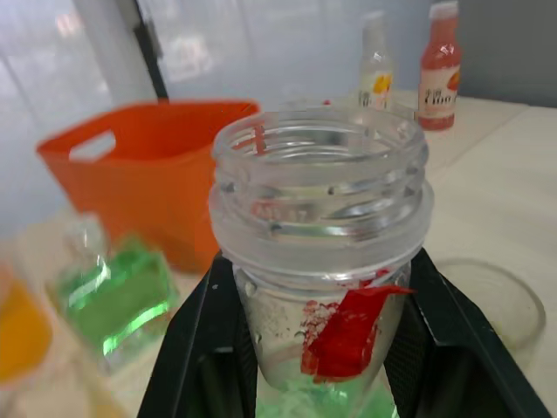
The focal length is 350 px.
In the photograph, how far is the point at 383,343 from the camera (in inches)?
2.58

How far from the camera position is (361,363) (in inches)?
2.45

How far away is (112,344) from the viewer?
0.945ft

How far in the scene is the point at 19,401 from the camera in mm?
281

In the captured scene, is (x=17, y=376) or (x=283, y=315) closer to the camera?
(x=283, y=315)

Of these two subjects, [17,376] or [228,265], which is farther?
[17,376]

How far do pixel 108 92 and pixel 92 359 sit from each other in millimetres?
548

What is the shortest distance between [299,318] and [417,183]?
0.032 meters

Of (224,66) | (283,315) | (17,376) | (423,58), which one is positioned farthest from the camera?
(224,66)

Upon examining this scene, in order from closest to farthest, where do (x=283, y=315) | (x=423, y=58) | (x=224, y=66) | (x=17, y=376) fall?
(x=283, y=315) → (x=17, y=376) → (x=423, y=58) → (x=224, y=66)

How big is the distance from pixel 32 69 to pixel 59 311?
20.70 inches

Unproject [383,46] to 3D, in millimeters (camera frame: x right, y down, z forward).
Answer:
(174, -270, 572)

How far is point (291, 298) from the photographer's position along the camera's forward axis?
60 millimetres

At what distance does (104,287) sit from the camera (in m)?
0.275

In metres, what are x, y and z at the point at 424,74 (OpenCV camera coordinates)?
(0.245, -0.226, 0.579)

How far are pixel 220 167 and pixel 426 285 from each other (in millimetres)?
45

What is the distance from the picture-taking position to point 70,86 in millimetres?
638

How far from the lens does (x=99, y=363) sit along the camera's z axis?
0.294m

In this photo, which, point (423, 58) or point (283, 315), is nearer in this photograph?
point (283, 315)

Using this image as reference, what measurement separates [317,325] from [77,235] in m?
0.270

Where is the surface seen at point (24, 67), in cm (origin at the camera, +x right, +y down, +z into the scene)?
(-44.0, -24.4, 59.0)

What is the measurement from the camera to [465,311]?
0.061 metres

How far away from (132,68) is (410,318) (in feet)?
2.502
